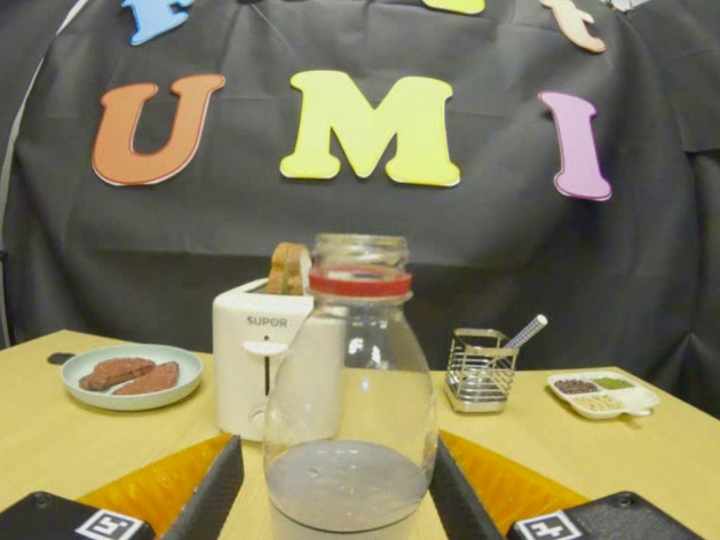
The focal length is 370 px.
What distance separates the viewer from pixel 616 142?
70.2 centimetres

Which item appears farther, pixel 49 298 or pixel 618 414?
pixel 49 298

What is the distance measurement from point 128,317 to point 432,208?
0.655 metres

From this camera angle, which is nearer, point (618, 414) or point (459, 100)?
point (618, 414)

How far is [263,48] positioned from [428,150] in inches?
18.57

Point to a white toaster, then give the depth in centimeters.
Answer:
[250,358], 31.6 centimeters

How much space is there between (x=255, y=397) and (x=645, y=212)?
0.925m

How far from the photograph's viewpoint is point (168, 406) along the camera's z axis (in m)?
0.363

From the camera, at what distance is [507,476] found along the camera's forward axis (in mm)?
100

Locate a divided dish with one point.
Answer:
[604, 395]

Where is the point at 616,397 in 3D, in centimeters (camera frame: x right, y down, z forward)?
(35.8, 18.9, 39.9)

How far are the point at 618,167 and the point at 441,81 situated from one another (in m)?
0.466

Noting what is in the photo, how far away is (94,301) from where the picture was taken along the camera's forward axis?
2.191 feet

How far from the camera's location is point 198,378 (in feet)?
1.347

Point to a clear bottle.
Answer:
(347, 422)

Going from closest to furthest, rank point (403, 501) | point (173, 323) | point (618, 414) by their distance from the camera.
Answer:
1. point (403, 501)
2. point (618, 414)
3. point (173, 323)

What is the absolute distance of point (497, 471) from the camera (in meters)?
0.105

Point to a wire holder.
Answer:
(482,371)

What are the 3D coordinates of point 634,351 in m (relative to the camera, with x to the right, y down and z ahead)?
(0.660, 0.203, 0.699)

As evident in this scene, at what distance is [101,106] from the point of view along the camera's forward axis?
67.7 cm

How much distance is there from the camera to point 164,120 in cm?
68.5
